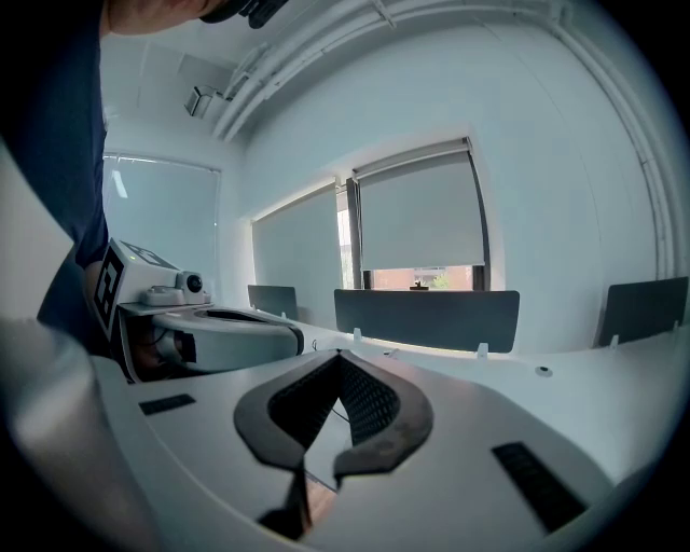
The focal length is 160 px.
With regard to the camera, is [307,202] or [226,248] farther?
[226,248]

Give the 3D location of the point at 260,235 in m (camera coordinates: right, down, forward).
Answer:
(-0.911, -0.406, 1.652)

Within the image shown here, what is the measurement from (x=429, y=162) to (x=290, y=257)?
122.8 cm

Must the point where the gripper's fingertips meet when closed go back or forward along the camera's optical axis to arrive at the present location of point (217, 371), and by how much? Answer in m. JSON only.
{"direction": "back", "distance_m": 0.034}

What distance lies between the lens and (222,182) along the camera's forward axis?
4.775 feet

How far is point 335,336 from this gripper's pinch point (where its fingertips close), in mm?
789

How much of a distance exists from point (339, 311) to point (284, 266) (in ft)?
2.691

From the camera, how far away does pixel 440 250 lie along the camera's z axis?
30.98 inches

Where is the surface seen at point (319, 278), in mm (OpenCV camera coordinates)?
(-179, 45, 1203)

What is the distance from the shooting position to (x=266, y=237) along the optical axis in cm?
157.9

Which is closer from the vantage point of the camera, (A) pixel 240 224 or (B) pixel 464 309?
(B) pixel 464 309

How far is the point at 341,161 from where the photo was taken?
35.10 inches

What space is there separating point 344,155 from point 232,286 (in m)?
1.701

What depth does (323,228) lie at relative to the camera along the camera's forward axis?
1.144m

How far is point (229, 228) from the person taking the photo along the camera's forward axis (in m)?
1.574

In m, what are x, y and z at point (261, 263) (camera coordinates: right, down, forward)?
(-0.901, -0.099, 1.679)

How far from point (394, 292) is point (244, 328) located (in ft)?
2.115

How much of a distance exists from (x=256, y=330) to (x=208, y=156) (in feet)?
7.579

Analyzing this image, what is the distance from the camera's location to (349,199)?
106.3 centimetres

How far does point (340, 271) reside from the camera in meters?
1.100

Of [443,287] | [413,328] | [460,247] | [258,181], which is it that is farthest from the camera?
[258,181]

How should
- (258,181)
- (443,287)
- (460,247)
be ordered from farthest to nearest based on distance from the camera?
(258,181)
(443,287)
(460,247)

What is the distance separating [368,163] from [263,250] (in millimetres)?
1314

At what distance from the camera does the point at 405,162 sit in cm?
81.0

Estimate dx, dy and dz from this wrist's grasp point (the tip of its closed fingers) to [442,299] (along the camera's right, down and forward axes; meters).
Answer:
(0.379, 0.047, 0.449)

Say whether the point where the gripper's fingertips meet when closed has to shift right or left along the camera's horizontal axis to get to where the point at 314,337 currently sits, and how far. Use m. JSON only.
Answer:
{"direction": "left", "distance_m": 0.152}

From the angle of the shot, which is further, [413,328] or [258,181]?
[258,181]
